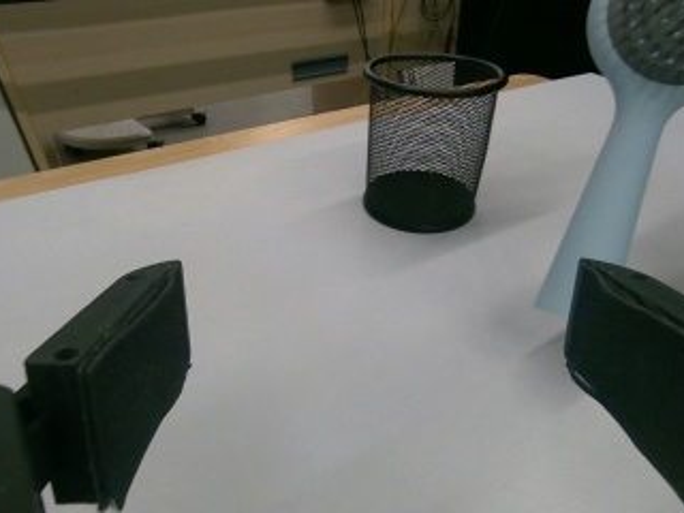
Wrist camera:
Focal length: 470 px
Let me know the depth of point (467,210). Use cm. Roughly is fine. 32 centimeters
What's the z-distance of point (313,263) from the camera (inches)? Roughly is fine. 11 inches
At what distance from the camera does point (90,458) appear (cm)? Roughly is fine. 6 centimeters
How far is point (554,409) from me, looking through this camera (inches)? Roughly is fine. 8 inches
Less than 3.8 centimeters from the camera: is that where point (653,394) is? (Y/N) N
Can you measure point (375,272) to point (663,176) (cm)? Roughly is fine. 28 centimeters
